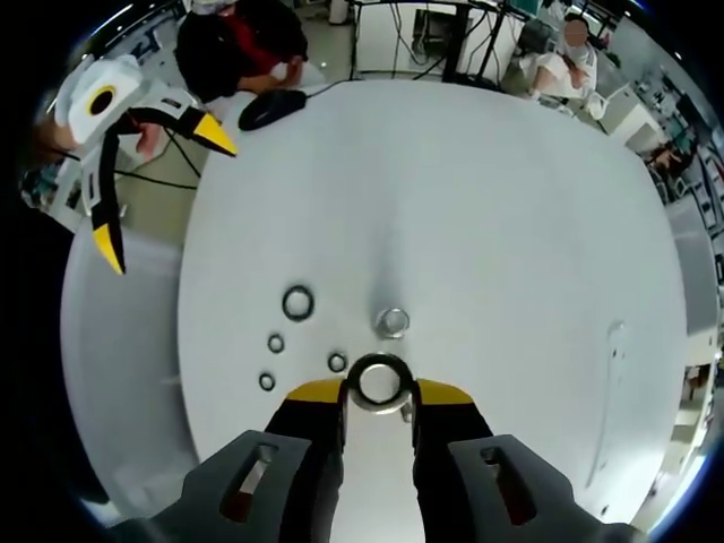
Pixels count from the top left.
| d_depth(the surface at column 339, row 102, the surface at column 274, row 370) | 8 cm |
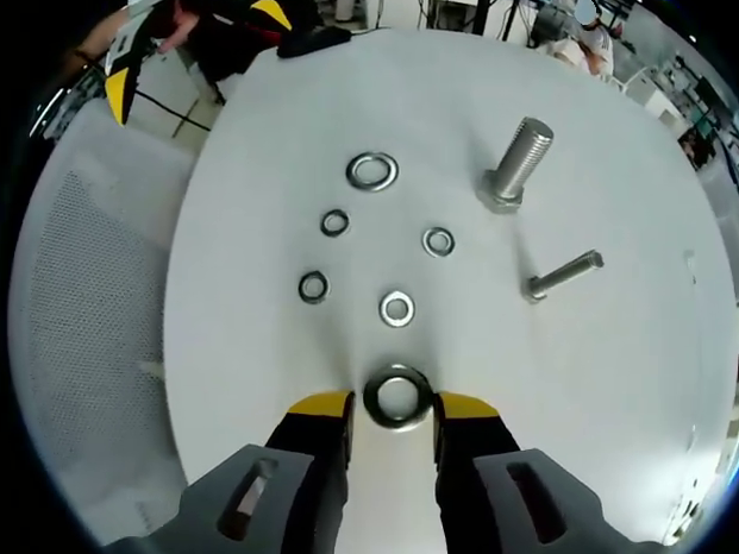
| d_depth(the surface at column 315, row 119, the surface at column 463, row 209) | 4 cm |
